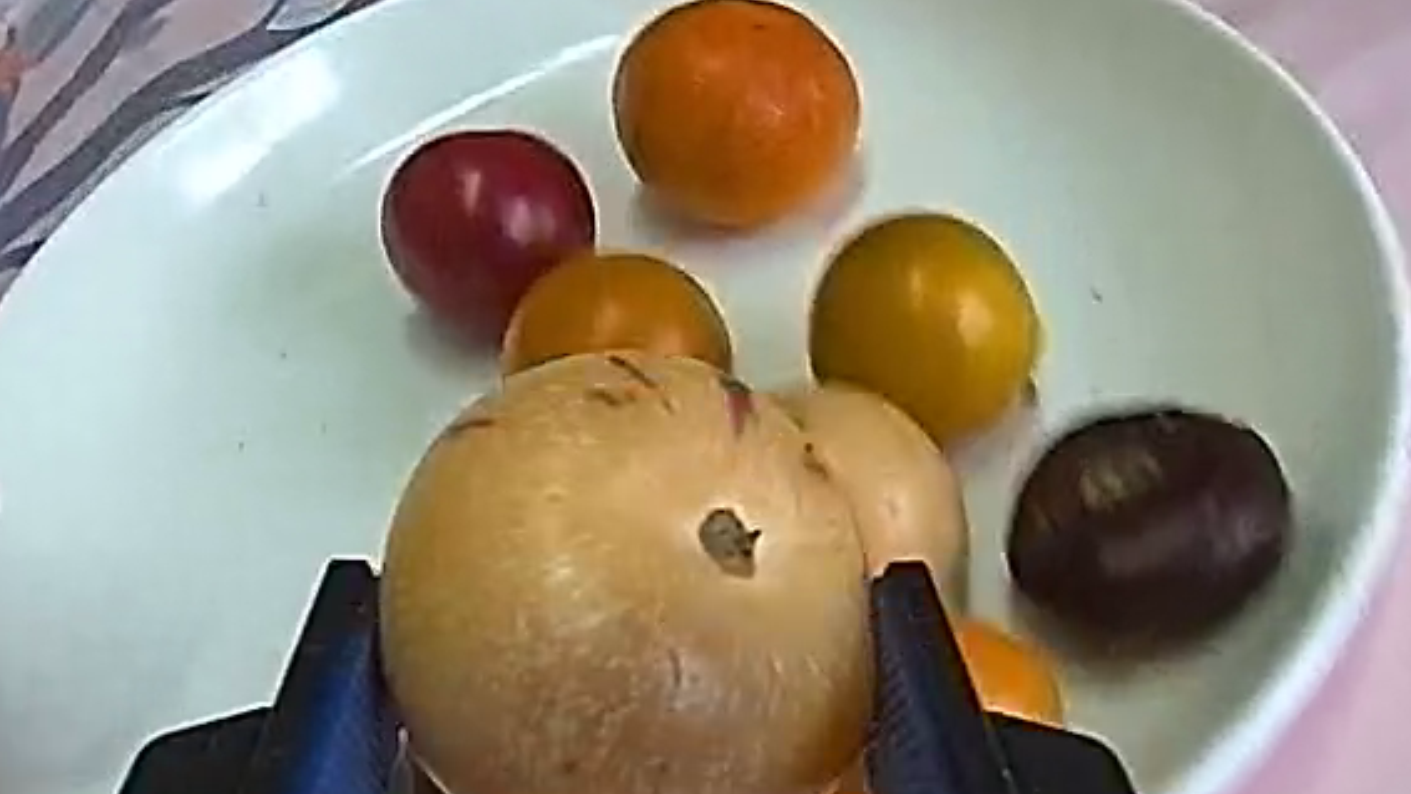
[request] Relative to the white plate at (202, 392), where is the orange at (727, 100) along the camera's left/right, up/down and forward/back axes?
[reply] right: 10.4 cm, up: 5.7 cm, back: 1.9 cm
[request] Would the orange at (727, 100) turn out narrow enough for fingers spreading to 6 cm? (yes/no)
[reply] yes
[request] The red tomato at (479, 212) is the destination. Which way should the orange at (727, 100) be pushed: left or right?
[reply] left
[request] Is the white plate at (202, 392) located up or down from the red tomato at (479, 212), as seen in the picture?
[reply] down
